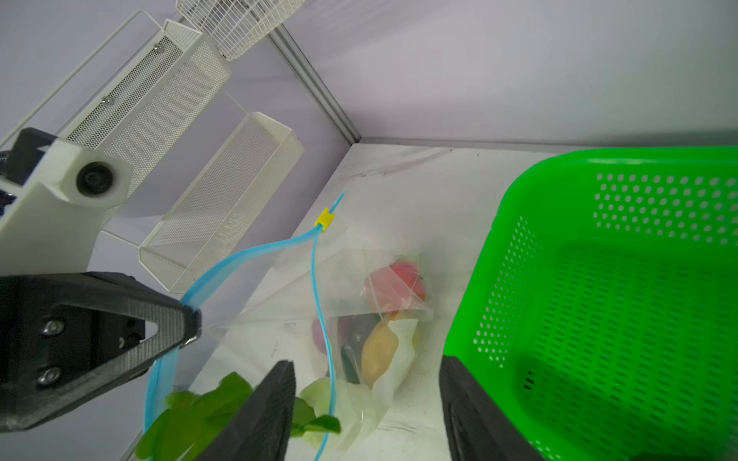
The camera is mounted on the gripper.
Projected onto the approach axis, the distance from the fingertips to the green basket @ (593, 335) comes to 11.1 cm.
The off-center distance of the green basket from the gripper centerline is 22.1 cm to the right.
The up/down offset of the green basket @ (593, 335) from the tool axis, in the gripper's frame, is 11.3 cm down.
